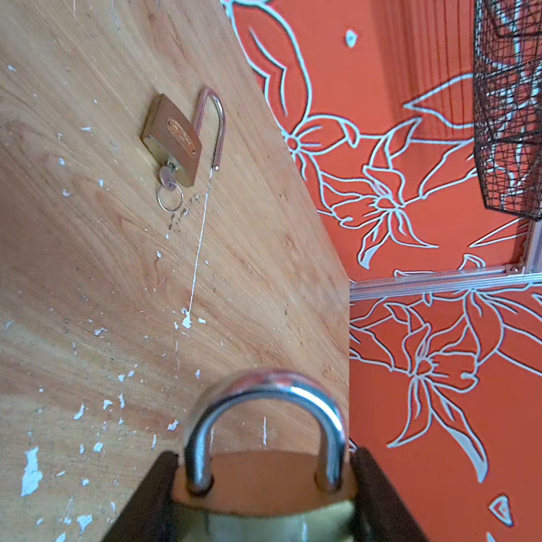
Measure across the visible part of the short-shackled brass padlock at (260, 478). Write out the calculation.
Real size ≈ 4.3 cm
Edge pixels: (175, 478), (354, 478)
Size in the image = 354 - 175 = 179 px
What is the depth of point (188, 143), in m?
0.292
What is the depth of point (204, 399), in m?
0.080
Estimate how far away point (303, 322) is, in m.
0.539
